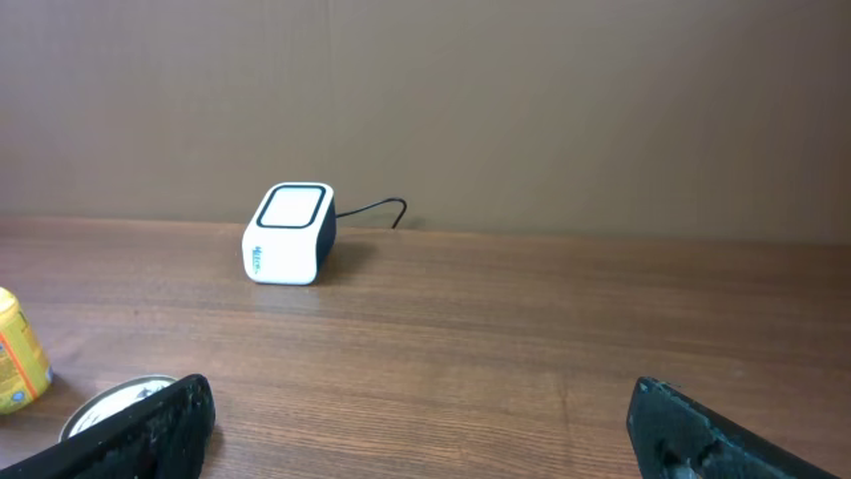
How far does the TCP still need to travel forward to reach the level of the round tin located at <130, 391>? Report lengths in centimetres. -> About 16 centimetres, forward only.
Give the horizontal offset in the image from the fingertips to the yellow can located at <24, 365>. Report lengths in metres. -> For the yellow can located at <24, 365>: 0.32 metres left.
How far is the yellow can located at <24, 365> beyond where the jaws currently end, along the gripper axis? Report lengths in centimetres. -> About 19 centimetres.
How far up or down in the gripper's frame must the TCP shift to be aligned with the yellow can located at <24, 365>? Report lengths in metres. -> In the gripper's frame, the vertical correction needed to align with the yellow can located at <24, 365> is 0.16 metres down.
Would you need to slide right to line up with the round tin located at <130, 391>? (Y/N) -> N
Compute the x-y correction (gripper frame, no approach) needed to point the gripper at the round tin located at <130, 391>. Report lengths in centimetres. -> To line the gripper up with the round tin located at <130, 391> in its own frame, it should move 21 centimetres left and 16 centimetres down.
